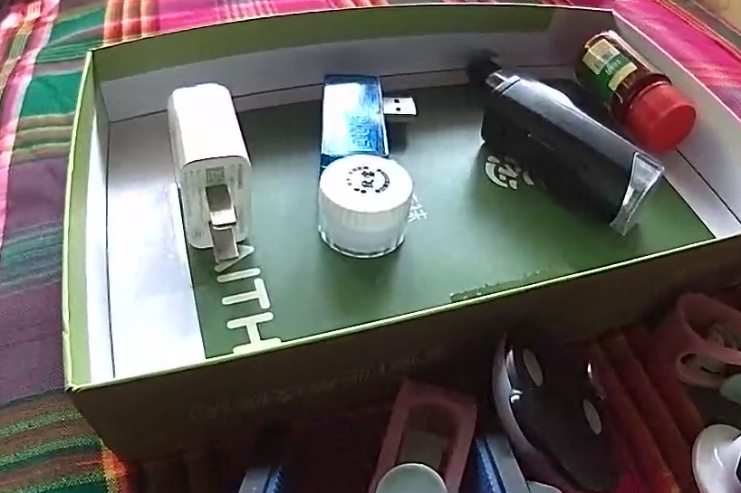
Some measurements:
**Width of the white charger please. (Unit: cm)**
2.0 centimeters

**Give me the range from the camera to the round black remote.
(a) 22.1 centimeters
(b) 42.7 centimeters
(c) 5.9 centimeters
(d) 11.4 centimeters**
d

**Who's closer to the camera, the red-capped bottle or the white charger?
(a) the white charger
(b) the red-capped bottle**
a

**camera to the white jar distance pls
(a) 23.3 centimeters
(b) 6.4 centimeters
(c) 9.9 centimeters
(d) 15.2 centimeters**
d

